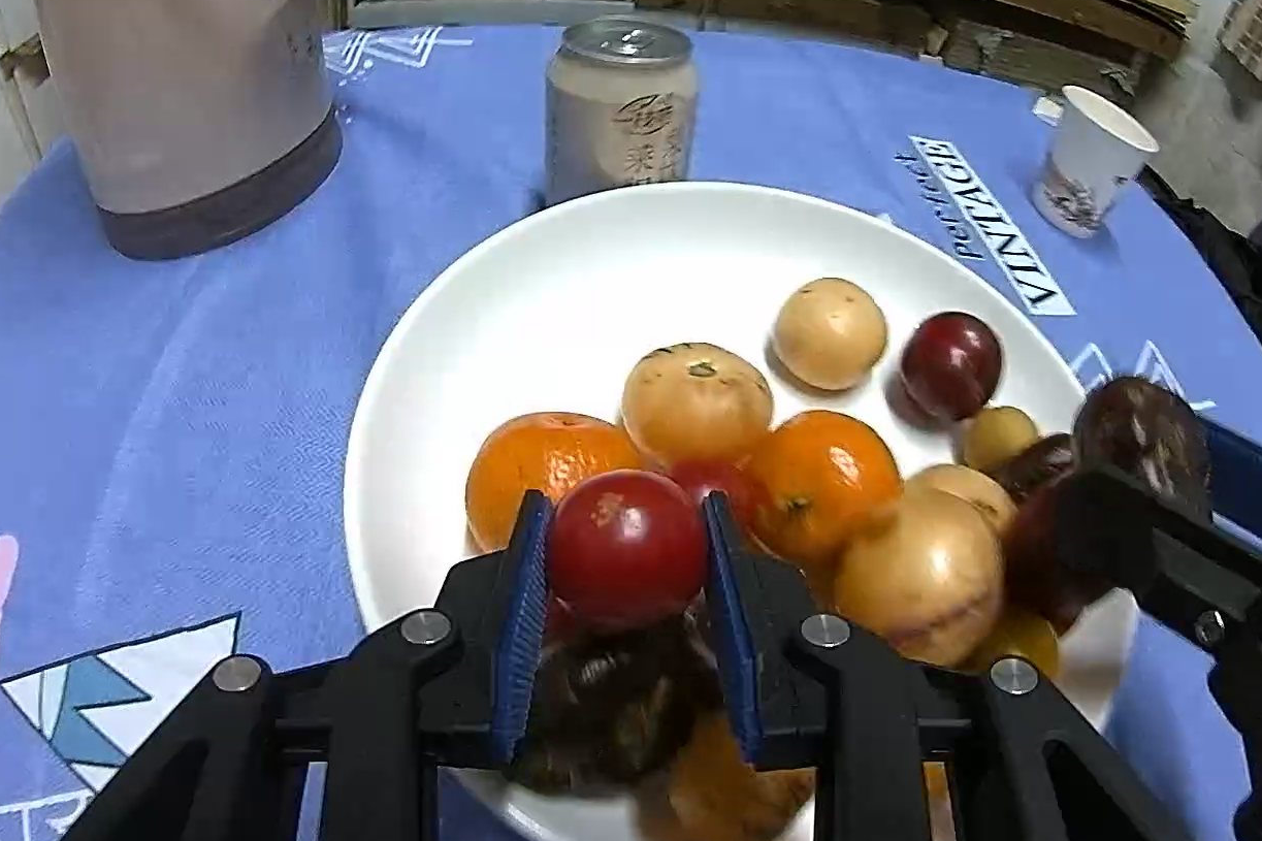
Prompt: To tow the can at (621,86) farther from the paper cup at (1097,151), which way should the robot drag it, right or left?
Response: left

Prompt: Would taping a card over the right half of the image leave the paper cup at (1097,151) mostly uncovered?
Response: no

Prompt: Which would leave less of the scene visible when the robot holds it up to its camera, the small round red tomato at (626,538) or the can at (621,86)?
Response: the can

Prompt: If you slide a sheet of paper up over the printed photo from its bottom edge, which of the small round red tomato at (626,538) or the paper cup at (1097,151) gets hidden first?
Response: the small round red tomato

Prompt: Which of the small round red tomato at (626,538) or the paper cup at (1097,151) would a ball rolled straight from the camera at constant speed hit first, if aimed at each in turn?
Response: the small round red tomato

